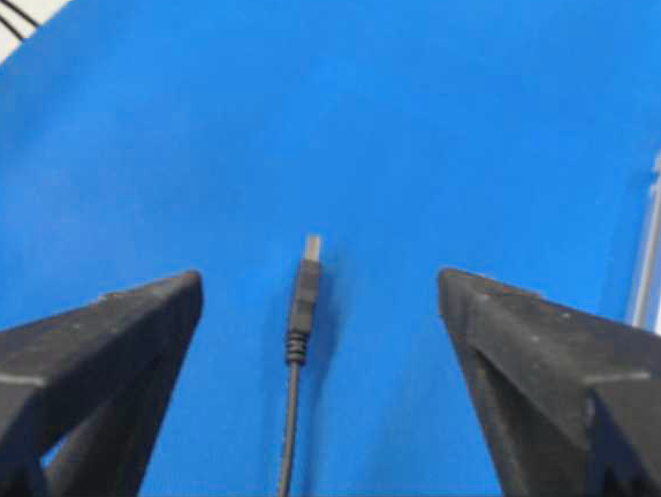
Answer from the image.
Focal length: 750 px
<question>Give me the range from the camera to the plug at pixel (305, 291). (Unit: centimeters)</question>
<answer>24.4 cm</answer>
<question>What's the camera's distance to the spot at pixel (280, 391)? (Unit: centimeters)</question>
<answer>24.0 cm</answer>
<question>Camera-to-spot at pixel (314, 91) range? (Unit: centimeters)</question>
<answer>31.5 cm</answer>
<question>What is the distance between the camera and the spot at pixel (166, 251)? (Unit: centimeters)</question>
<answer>26.3 cm</answer>
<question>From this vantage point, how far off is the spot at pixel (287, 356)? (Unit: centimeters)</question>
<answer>23.6 cm</answer>
